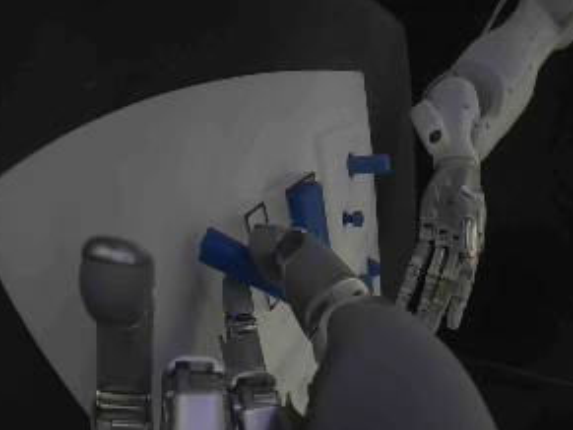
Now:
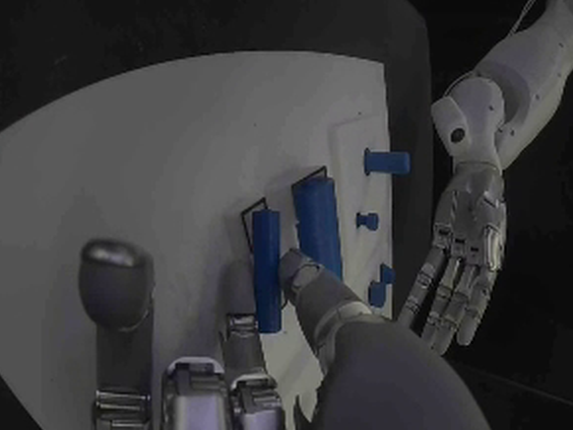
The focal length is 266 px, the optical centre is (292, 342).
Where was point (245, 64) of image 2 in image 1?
[240, 86]
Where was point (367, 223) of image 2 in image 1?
[353, 221]
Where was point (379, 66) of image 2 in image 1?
[359, 75]
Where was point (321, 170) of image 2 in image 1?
[310, 175]
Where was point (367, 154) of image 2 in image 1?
[350, 158]
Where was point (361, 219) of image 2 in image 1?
[347, 218]
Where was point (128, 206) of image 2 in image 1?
[150, 211]
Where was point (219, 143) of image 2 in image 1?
[222, 156]
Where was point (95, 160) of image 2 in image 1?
[121, 173]
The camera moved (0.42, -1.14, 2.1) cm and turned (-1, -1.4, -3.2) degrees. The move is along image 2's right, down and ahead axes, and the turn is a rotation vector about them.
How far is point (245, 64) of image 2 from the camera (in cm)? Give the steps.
Same point in image 1: (240, 86)
Lens distortion: too large to triangulate
Depth by eye ~ 11.7 cm
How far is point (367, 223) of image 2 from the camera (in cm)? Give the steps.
Same point in image 1: (353, 221)
Lens distortion: too large to triangulate
Depth by eye ~ 23.2 cm
